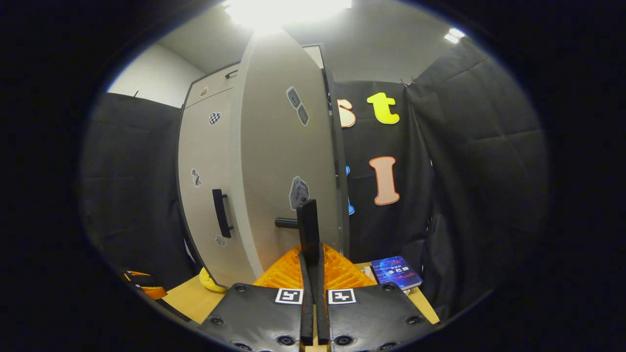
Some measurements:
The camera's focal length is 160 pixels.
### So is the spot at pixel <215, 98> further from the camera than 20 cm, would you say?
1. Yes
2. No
1

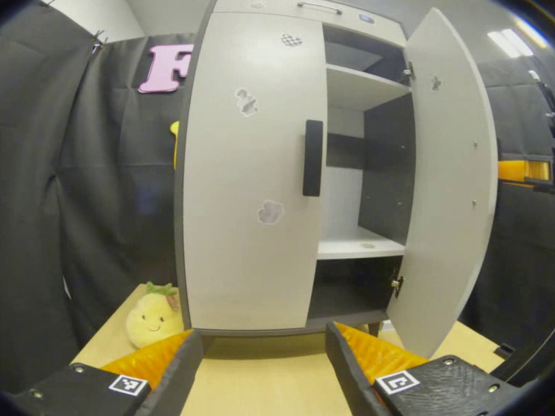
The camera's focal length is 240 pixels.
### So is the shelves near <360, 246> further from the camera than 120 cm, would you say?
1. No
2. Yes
1

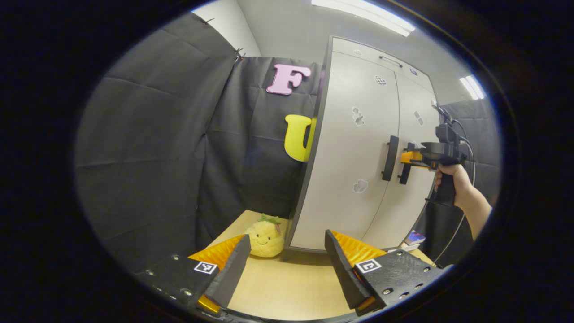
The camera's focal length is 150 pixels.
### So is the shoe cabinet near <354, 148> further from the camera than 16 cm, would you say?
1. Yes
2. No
1

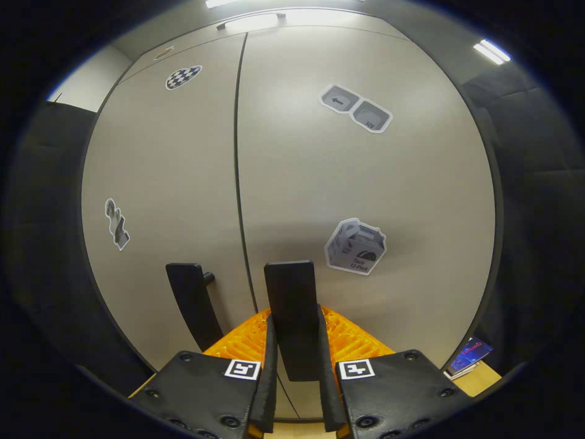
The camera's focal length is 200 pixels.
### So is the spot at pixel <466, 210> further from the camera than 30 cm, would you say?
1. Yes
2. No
2

